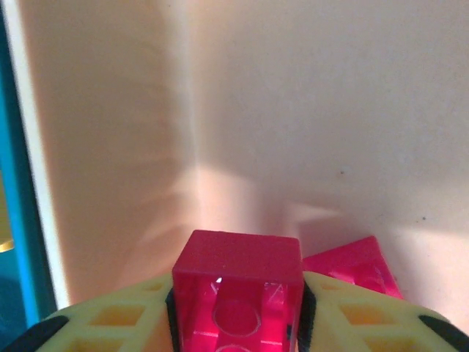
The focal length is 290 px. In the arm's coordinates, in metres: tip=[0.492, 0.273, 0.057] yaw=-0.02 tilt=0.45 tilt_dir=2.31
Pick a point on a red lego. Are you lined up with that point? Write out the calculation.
Red lego: at (238, 281)
Where the gripper would land: (239, 285)
Error right in the image ≈ 0.006 m
Error up in the image ≈ 0.011 m
Image right, in the arm's axes = (cos(yaw), sin(yaw)) = (cos(-0.02), sin(-0.02)) = (1.000, -0.020)
Image up, in the arm's axes = (-sin(yaw), cos(yaw)) = (0.020, 1.000)
Move = error right * image right + error up * image up = 0.006 * (1.000, -0.020) + 0.011 * (0.020, 1.000) = (0.006, 0.011) m
Goal = tip + move = (0.492, 0.273) + (0.006, 0.011) = (0.498, 0.284) m
Length of the move = sqrt(0.006^2 + 0.011^2) = 0.013 m
Lined up (within 0.02 m)? 0.013 < 0.02, so yes
